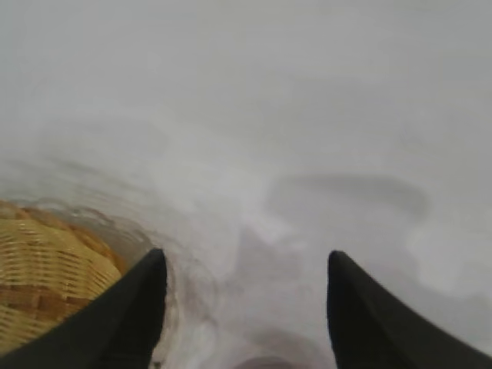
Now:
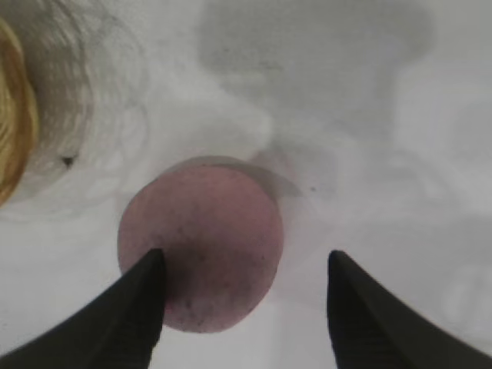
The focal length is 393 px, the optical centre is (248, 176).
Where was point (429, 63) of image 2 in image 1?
[421, 282]
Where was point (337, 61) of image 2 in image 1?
hidden
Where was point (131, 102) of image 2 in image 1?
[205, 317]
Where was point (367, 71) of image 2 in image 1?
hidden
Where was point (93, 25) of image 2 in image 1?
[182, 264]
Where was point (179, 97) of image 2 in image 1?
[241, 312]
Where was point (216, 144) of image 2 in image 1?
[270, 349]
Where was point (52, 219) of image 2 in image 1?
out of view
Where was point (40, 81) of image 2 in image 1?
hidden
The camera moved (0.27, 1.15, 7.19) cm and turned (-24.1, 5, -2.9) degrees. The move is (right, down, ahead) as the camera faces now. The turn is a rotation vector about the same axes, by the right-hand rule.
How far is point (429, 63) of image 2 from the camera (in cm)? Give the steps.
Match in image 1: (421, 282)
Lens distortion: small
Without the rotation = (421, 282) rotated by (24.1, -5, 2.9) degrees = (376, 120)
Parallax in y = 120 − 63 = 57 px
Pixels from centre = 120 − 176 = -56 px
Depth = (focal length × move down − pixels from centre × move ahead) ÷ parallax = (393 × 1.15 − (-56) × 7.19) ÷ 57 = (451.95 − (-402.64)) ÷ 57 = 854.59 ÷ 57 = 15.0 cm
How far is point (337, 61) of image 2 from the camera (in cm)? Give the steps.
Match in image 1: hidden, so can't triangulate
Depth by eye ≈ 15.7 cm
